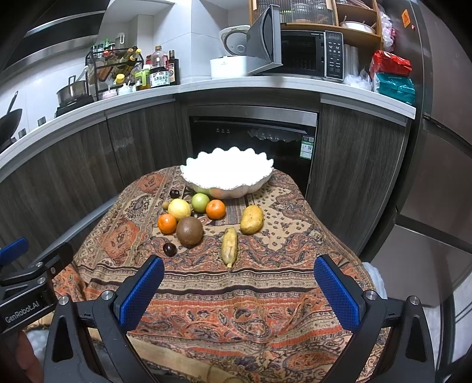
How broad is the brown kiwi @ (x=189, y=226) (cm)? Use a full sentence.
In reality, the brown kiwi @ (x=189, y=226) is 5.6 cm wide.
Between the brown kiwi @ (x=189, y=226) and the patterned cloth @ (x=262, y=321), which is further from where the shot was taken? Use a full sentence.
Of the patterned cloth @ (x=262, y=321) and the brown kiwi @ (x=189, y=226), the camera is farther from the brown kiwi.
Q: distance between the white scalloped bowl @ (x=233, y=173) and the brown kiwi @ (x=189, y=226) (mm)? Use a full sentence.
The estimated distance from the brown kiwi @ (x=189, y=226) to the white scalloped bowl @ (x=233, y=173) is 310 mm.
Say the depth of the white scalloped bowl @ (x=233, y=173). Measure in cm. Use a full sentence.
In camera coordinates, the white scalloped bowl @ (x=233, y=173) has a depth of 61.7 cm.
